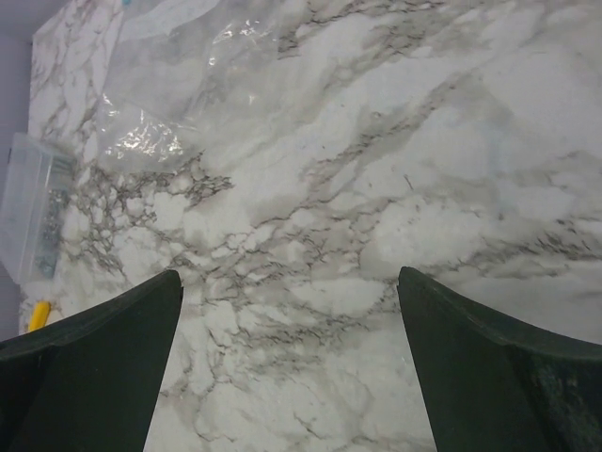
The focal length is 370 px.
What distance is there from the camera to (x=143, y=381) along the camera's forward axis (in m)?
0.112

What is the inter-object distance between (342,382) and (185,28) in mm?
372

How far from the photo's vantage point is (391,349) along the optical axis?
0.232 m

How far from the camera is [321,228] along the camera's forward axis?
26.8 cm

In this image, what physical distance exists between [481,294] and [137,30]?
47.1 centimetres

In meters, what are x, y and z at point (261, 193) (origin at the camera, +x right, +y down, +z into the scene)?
(-0.035, -0.028, 0.306)

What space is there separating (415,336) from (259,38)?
287 mm

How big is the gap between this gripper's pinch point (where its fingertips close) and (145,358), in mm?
59

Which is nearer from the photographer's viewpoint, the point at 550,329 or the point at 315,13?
the point at 550,329

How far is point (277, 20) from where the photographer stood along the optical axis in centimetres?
30.4

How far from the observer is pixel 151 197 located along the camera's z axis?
40.4 centimetres

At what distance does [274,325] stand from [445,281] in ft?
0.453

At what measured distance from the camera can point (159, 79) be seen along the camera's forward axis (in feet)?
1.338

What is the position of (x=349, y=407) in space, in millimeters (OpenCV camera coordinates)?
(31, 121, 248)

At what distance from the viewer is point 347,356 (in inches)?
9.86

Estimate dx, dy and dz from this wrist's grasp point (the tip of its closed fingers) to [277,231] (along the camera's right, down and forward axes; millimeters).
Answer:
(-15, -17, 145)

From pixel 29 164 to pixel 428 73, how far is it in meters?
0.545

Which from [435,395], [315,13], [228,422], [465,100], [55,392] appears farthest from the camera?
[228,422]

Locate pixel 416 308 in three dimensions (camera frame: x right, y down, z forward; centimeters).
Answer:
(3.8, 2.7, 12.4)

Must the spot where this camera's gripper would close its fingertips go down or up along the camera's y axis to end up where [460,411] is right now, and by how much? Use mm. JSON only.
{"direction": "down", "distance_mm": 26}

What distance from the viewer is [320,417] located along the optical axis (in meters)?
0.261

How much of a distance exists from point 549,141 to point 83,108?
572mm

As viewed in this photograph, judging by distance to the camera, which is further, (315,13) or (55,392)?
(315,13)

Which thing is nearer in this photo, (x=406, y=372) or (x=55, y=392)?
(x=55, y=392)

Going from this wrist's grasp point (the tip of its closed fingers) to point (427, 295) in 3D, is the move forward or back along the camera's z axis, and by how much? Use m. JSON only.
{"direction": "back", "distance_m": 0.037}

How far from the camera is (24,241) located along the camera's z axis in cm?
52.1

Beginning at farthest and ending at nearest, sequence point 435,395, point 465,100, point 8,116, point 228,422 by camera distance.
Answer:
1. point 8,116
2. point 228,422
3. point 465,100
4. point 435,395
